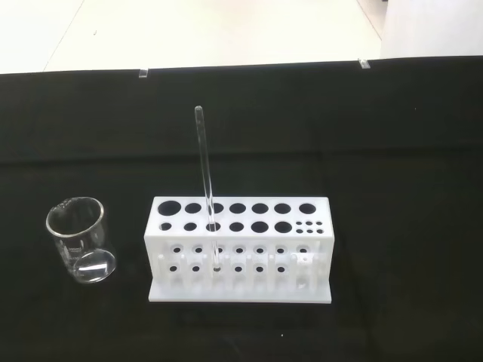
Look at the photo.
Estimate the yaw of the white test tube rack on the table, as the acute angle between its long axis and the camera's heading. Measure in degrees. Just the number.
87

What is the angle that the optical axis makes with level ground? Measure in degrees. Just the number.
41

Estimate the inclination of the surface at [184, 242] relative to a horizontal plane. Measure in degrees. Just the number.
84

